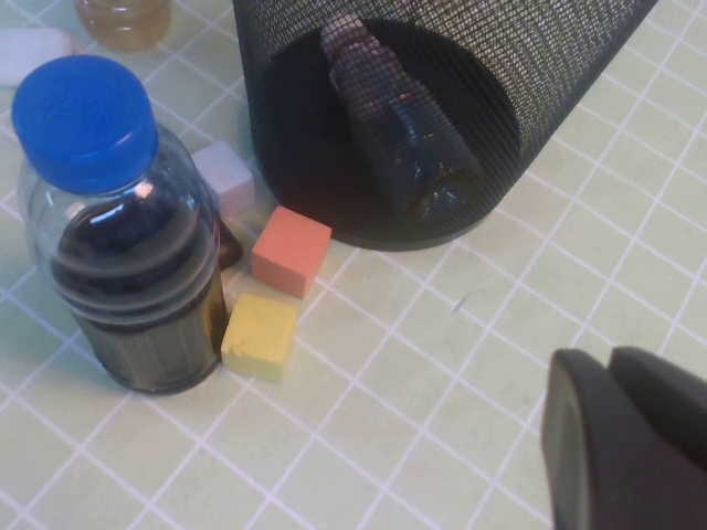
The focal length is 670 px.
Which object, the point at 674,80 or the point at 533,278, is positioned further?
the point at 674,80

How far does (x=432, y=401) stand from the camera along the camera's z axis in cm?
40.7

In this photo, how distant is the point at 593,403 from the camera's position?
3.81 inches

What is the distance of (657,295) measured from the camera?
1.500 ft

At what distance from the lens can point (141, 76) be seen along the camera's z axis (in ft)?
1.610

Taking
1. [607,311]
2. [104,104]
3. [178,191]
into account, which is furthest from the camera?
[607,311]

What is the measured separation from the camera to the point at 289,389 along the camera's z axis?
40.0 cm

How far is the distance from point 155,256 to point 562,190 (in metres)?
0.328

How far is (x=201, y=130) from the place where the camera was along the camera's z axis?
1.565ft

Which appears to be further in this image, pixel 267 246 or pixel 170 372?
pixel 267 246

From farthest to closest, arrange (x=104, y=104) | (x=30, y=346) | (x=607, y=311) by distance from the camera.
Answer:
(x=607, y=311)
(x=30, y=346)
(x=104, y=104)

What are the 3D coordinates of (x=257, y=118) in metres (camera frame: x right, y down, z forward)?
(-0.057, -0.099, 0.413)

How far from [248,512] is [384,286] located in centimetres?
16.2

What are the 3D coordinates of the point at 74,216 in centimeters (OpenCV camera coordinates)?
(-9.7, -2.2, 23.7)

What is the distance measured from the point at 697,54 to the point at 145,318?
50.9 cm

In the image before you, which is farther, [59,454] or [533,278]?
[533,278]

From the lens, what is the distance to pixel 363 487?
0.380 m

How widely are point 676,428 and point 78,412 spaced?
35.3 centimetres

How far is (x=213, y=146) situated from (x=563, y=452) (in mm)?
356

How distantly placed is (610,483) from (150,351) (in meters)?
0.275

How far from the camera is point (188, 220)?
26.3 cm

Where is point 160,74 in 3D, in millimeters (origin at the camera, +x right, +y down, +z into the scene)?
(-139, -150, 494)

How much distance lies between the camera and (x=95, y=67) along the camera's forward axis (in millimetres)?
222
